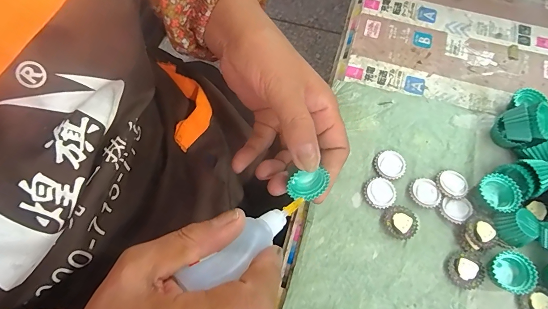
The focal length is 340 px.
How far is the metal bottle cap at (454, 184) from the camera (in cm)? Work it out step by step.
Edges: (436, 183), (467, 183)
True size: about 2.8 cm
Size in the image = 467 - 436 = 31 px
Depth = focal length * true size / size in the image = 340 * 2.8 / 31 = 30.7 cm
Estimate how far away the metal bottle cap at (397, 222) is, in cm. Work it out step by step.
Edges: (381, 222), (418, 222)
True size: about 3.2 cm
Size in the image = 418 - 381 = 37 px
Depth = focal length * true size / size in the image = 340 * 3.2 / 37 = 29.4 cm
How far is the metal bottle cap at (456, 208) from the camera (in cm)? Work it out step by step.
Edges: (439, 210), (473, 210)
True size: about 3.0 cm
Size in the image = 473 - 439 = 34 px
Depth = focal length * true size / size in the image = 340 * 3.0 / 34 = 30.0 cm
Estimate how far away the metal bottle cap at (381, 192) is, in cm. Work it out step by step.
Edges: (363, 192), (396, 192)
True size: about 2.9 cm
Size in the image = 396 - 363 = 33 px
Depth = focal length * true size / size in the image = 340 * 2.9 / 33 = 29.9 cm
